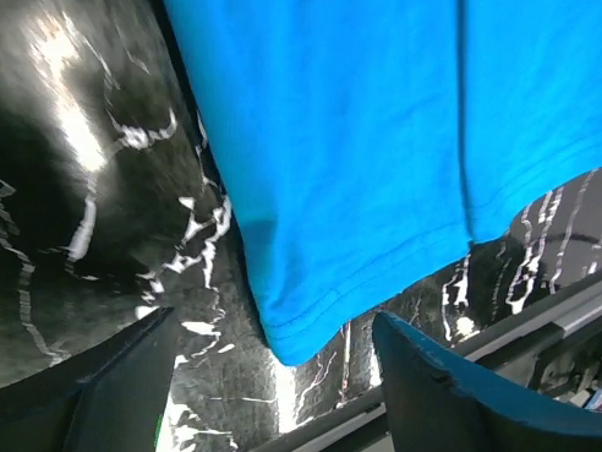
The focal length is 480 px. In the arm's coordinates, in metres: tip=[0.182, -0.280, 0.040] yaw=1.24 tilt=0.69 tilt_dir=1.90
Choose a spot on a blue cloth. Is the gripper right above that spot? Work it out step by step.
Blue cloth: pixel (340, 80)
Spot straight below the gripper: (230, 287)
Gap right in the picture ≈ 0.039 m
Gap up in the picture ≈ 0.069 m
Picture right, in the arm's axes = (cos(yaw), sin(yaw)) = (cos(1.24), sin(1.24)) = (0.325, 0.946)
Picture up, in the arm's axes = (-sin(yaw), cos(yaw)) = (-0.946, 0.325)
Move = gap right * picture right + gap up * picture up = 0.039 * (0.325, 0.946) + 0.069 * (-0.946, 0.325) = (-0.053, 0.059) m
New position = tip + move = (0.182, -0.280) + (-0.053, 0.059) = (0.129, -0.221) m
Length of the move = sqrt((-0.053)^2 + 0.059^2) = 0.079 m
Lined up (within 0.02 m)? 0.079 >= 0.02, so no
